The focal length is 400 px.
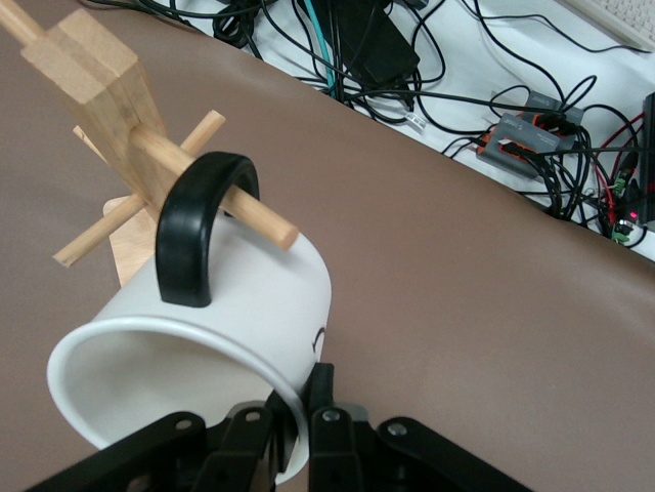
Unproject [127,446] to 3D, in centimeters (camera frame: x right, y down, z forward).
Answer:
(-5.3, 5.1, 10.2)

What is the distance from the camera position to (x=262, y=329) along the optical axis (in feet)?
0.43

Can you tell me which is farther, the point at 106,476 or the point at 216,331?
the point at 216,331

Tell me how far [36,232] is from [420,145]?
0.47 m

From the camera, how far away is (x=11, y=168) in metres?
0.42

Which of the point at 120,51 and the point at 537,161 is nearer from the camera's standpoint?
the point at 120,51

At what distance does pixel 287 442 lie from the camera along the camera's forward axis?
0.13m

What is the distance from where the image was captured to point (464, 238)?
1.764ft

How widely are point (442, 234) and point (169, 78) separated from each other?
400mm

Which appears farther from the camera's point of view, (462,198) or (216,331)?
(462,198)

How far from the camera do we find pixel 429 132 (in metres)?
0.57

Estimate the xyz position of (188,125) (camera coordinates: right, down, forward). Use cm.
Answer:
(-17.2, -15.1, 47.9)

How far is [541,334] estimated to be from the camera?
53.4cm

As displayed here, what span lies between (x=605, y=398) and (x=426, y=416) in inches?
10.53

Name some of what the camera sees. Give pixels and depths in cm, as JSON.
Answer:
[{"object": "black handle", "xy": [200, 219], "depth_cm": 11.2}, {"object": "cup", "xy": [277, 297], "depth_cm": 14.5}]

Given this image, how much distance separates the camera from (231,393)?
190 millimetres

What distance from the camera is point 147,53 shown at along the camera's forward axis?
0.48 metres

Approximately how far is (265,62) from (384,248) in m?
0.29
